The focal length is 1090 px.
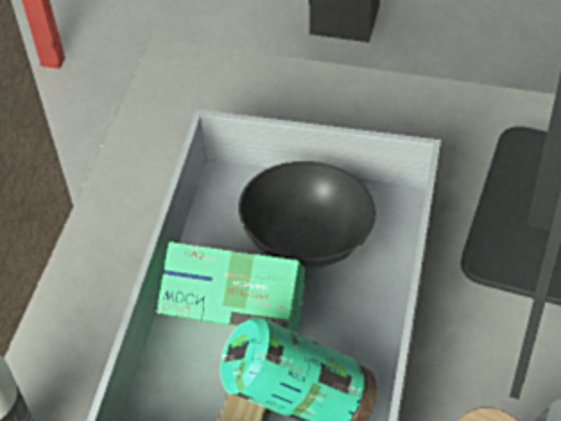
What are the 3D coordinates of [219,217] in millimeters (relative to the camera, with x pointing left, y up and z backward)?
(65, -7, -1161)

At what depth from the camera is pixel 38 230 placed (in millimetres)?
1574

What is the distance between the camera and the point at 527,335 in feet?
2.640

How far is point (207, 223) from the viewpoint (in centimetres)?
115.7

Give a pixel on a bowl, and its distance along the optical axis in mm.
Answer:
(307,212), 1144 mm

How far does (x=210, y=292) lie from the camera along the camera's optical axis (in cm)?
101.1

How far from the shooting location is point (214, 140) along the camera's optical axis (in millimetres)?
1185

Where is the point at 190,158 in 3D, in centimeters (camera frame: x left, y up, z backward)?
(9.4, 5.4, -114.1)

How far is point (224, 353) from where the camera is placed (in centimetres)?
95.4

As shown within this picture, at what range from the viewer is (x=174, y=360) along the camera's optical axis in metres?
1.054

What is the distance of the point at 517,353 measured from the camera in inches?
41.21

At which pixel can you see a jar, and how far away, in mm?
(298, 377), 923 mm
